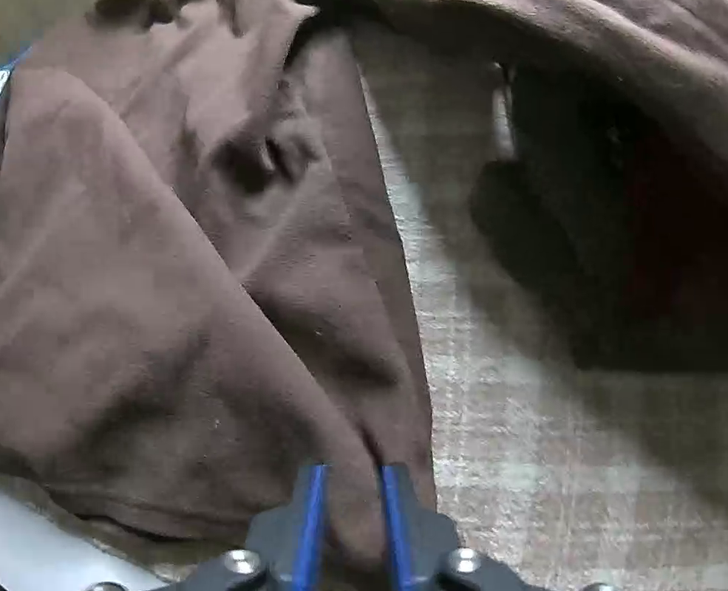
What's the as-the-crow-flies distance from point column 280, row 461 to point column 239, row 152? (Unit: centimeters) 12.2
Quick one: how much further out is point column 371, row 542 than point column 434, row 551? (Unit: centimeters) 3.5
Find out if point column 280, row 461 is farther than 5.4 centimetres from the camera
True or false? True
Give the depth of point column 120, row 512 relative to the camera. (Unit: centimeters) 13.6
